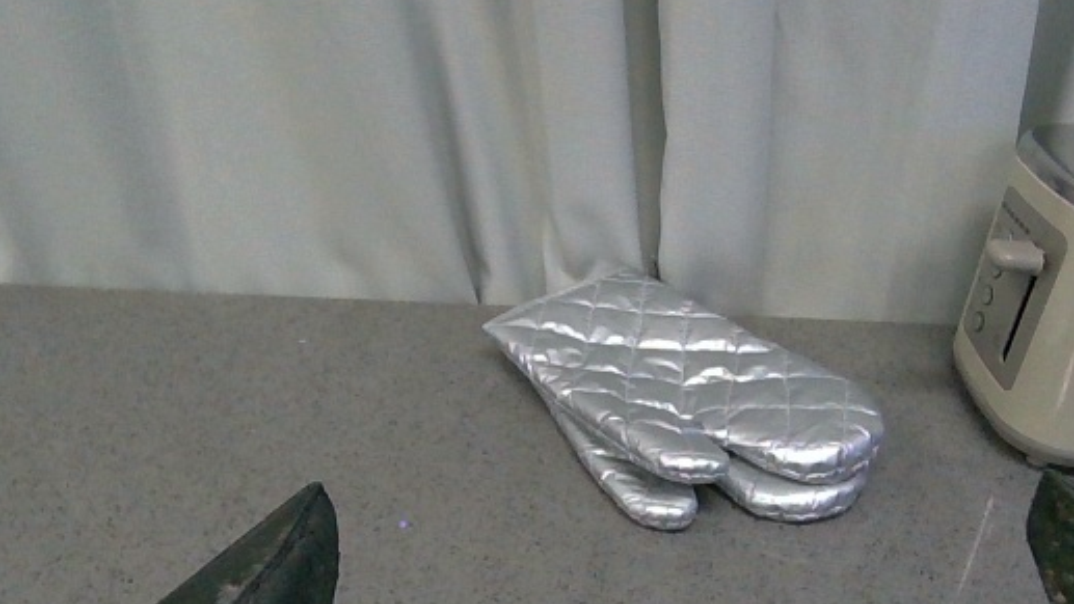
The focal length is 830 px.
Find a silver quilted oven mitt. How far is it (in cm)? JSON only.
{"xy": [659, 385], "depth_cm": 56.1}
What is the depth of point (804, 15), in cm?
57.5
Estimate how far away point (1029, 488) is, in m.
0.530
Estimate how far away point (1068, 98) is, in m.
0.586
